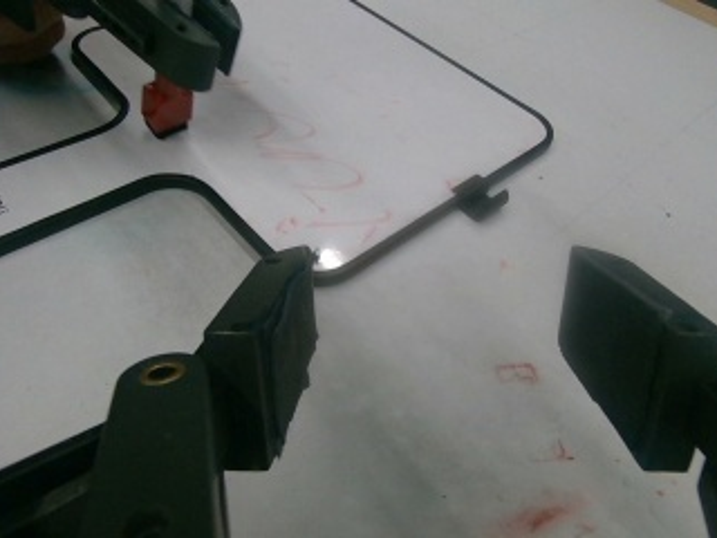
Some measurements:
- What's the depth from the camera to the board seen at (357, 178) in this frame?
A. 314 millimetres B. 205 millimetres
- B
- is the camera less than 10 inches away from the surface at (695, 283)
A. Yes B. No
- A
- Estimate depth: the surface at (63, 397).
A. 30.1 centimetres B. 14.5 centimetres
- B
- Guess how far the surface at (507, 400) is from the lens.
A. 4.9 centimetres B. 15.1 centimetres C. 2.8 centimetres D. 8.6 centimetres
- B
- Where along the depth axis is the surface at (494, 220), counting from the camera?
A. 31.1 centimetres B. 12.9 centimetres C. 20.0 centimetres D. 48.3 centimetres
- C
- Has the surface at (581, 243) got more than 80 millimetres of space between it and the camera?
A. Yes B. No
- A
